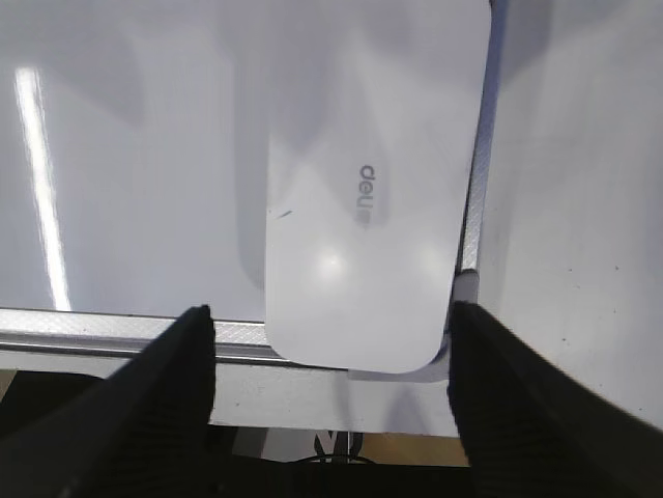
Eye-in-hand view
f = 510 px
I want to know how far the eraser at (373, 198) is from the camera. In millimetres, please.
154mm or so.

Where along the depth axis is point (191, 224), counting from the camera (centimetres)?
20.1cm from the camera.

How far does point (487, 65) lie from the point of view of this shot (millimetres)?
Depth: 178mm.

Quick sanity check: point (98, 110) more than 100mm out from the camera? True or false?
true

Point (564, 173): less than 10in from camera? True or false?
true

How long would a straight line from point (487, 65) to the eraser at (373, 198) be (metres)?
My estimate is 0.067m.

